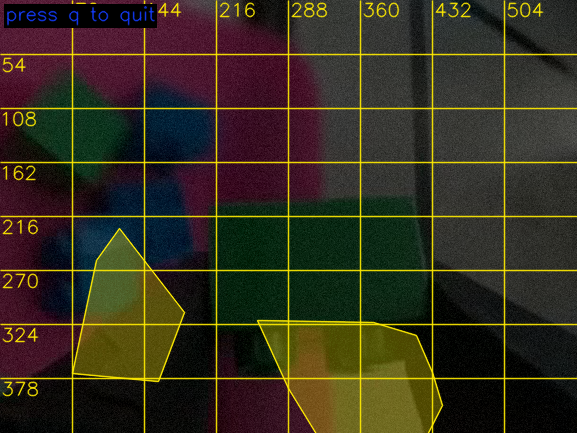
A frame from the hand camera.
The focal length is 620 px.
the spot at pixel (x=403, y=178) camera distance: 6 ft
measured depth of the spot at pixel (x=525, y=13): 8 ft
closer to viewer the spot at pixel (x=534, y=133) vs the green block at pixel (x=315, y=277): The green block at pixel (x=315, y=277)
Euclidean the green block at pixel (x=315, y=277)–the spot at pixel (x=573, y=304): 8 ft
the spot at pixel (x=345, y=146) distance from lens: 5 ft
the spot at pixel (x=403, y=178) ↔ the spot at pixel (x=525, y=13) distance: 4 ft
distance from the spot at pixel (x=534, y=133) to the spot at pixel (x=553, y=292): 2 ft
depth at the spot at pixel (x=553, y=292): 7 ft
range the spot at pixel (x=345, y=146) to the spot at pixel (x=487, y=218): 2 ft
